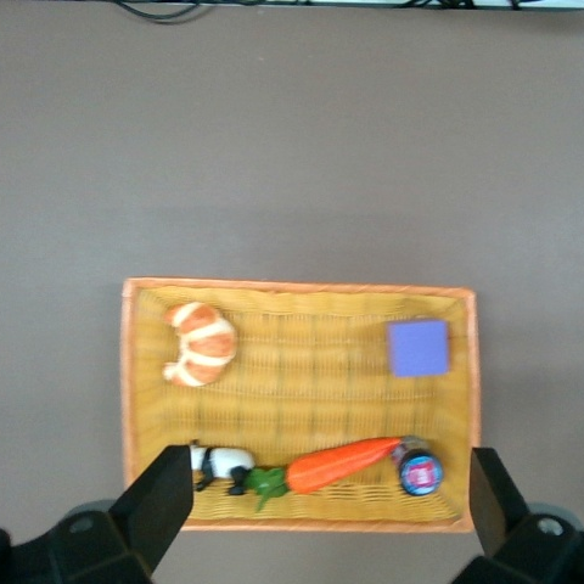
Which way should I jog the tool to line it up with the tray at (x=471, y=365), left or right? right
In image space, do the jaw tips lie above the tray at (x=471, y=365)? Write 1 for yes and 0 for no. 0
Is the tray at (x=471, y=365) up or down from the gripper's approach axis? down
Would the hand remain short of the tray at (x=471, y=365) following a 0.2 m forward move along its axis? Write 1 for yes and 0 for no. 1
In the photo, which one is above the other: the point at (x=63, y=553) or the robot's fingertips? the robot's fingertips
